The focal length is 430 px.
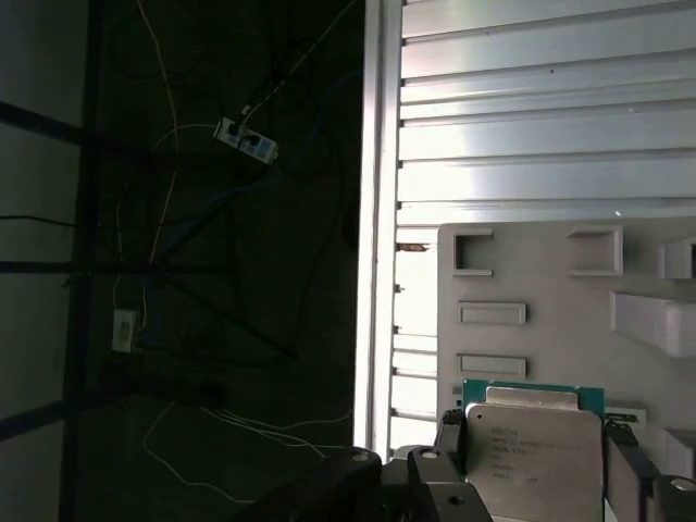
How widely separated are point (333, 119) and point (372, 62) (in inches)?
32.51

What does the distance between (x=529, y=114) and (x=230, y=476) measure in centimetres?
128.3

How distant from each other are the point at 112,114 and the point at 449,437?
1.64 metres

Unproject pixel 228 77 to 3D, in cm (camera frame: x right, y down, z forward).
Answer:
(-35.6, -58.3, 130.4)

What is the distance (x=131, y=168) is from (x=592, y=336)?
1463 mm

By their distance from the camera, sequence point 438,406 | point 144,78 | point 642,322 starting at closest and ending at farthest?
1. point 642,322
2. point 438,406
3. point 144,78

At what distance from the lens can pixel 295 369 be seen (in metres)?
1.23

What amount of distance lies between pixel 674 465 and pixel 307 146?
1097mm

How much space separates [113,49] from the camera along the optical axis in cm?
144.4

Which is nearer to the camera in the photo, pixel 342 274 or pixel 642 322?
pixel 642 322

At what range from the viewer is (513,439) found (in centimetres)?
14.4

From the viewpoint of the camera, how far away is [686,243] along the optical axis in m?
0.30

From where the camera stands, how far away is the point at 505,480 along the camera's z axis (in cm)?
13.9

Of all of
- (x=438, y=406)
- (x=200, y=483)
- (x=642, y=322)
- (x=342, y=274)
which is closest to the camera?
(x=642, y=322)

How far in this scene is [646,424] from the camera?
33.9 centimetres

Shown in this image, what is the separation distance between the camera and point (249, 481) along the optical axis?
1260mm

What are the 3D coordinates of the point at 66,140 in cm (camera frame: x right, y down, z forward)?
(-84.0, -38.7, 128.4)

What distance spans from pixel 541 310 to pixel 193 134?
125.9cm

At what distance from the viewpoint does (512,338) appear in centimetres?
36.7

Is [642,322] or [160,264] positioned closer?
[642,322]

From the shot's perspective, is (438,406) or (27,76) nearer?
(438,406)

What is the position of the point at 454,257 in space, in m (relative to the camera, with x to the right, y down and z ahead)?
(0.087, -0.010, 0.349)

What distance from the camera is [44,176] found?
1.22m
